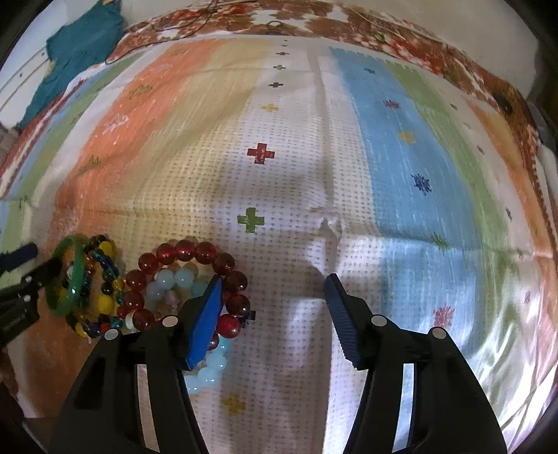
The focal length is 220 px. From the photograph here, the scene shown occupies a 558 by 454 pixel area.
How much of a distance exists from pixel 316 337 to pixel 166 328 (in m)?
0.077

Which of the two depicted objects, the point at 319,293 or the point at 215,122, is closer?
the point at 319,293

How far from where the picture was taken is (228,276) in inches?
4.47

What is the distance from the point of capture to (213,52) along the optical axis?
25.2 centimetres

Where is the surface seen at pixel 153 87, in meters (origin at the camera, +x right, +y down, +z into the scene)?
(-0.170, -0.191, 0.208)

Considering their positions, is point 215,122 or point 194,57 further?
point 194,57

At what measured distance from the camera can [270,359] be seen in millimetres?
101

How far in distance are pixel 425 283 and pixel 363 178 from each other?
0.293ft

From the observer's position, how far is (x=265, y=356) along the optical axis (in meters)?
0.102

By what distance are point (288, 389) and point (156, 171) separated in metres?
0.176

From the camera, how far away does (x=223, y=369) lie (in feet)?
0.322

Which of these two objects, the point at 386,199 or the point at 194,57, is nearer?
the point at 386,199

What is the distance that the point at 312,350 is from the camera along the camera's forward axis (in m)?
0.103

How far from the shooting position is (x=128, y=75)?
0.757ft

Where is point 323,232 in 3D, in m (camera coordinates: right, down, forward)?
(0.027, 0.002, 0.128)

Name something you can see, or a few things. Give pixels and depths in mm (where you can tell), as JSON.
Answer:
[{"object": "red bracelet", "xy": [195, 253]}, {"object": "pale blue beads", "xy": [209, 374], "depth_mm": 95}, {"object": "bangle", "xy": [75, 279]}]

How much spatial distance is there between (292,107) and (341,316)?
18.2 centimetres

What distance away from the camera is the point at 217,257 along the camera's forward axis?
0.387 feet
